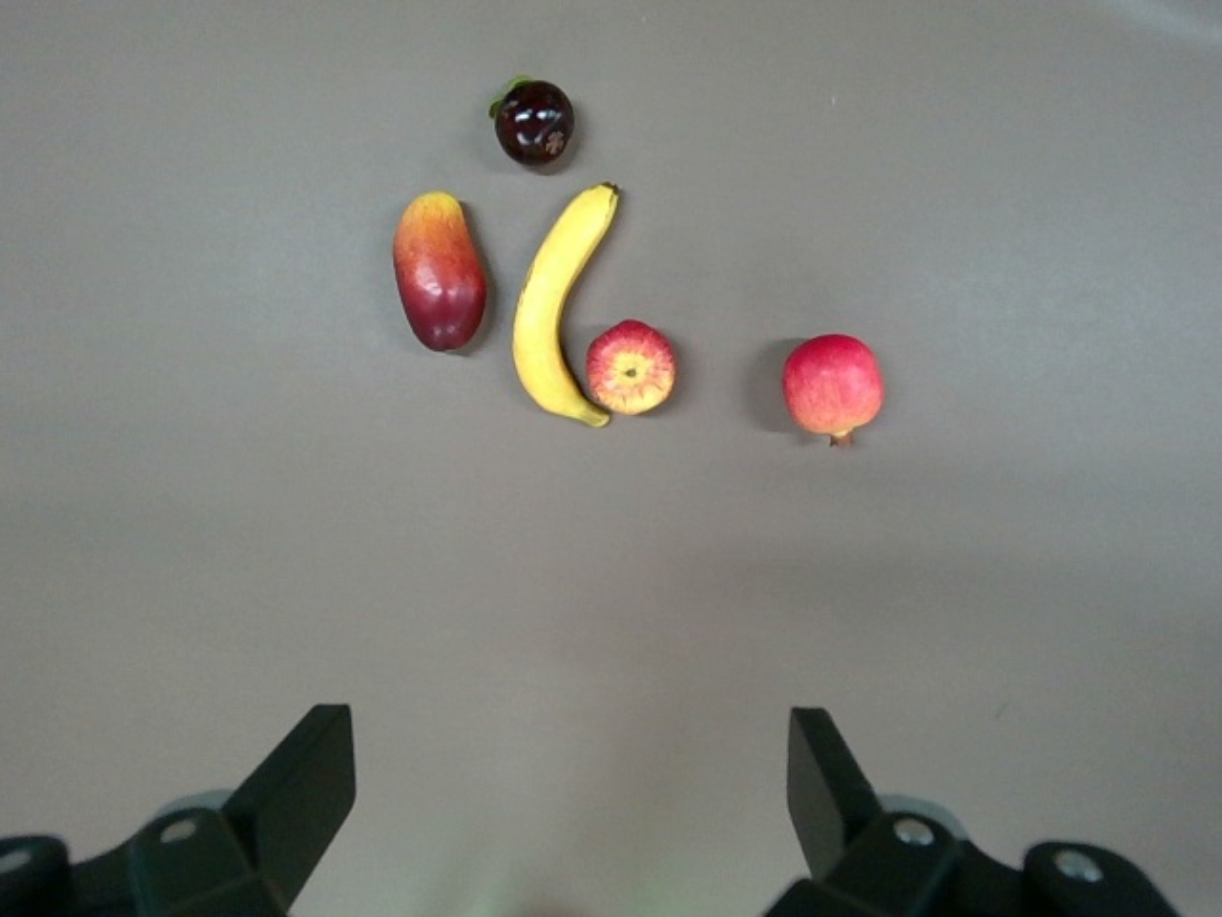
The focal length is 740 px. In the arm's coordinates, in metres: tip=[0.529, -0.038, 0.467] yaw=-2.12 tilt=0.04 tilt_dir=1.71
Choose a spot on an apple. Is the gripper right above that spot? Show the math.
Apple: pixel (631, 358)
Where the gripper would land: (624, 475)
Offset right in the image ≈ 0.008 m
Offset up in the image ≈ 0.098 m
Image right, in the arm's axes = (cos(yaw), sin(yaw)) = (cos(-2.12), sin(-2.12)) = (-0.522, -0.853)
Image up, in the arm's axes = (-sin(yaw), cos(yaw)) = (0.853, -0.522)
Move = offset right × image right + offset up × image up = 0.008 × (-0.522, -0.853) + 0.098 × (0.853, -0.522) = (0.079, -0.058) m
Target = tip + move = (0.529, -0.038) + (0.079, -0.058) = (0.608, -0.096) m
Length of the move = √(0.079² + (-0.058)²) = 0.098 m
Lined up (within 0.02 m)? 0.098 ≥ 0.02, so no
